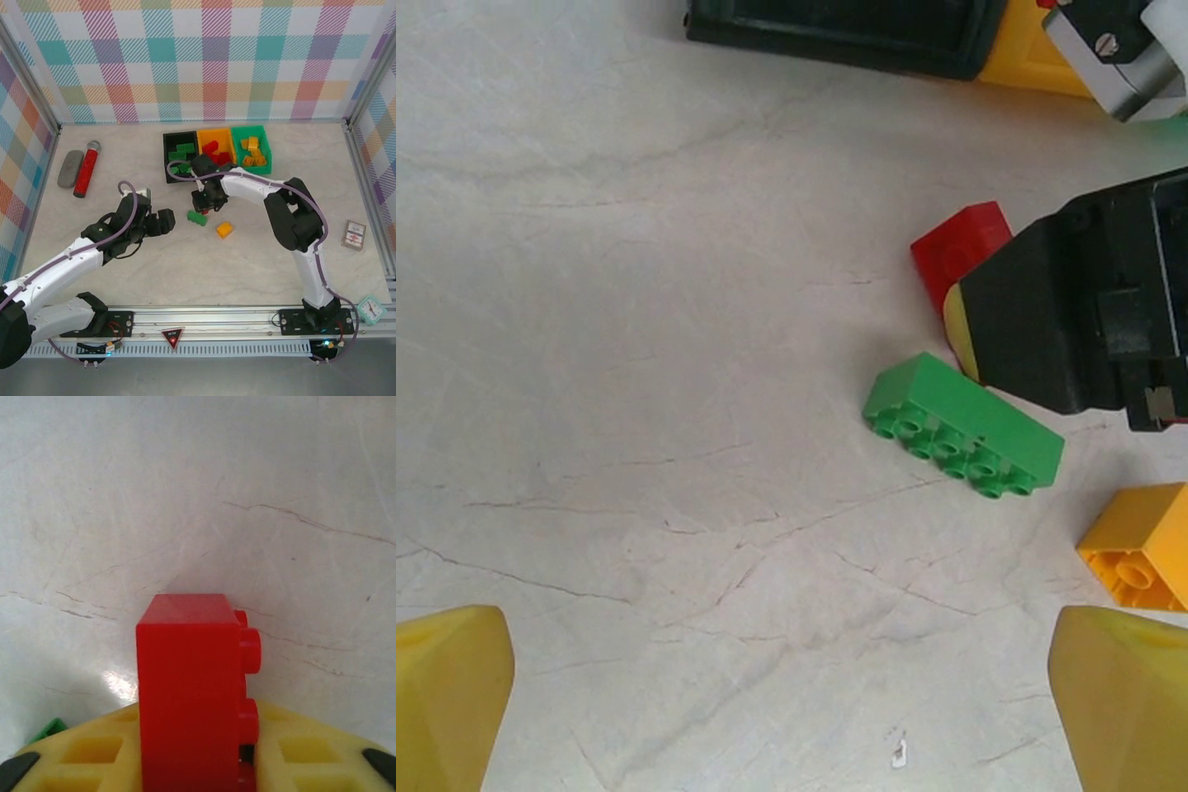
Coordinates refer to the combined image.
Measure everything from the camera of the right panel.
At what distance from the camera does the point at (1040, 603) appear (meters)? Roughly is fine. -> 0.25 meters
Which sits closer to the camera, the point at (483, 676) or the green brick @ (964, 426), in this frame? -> the point at (483, 676)
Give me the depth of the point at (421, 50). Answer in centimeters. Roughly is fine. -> 21 centimeters
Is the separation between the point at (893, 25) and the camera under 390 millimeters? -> yes
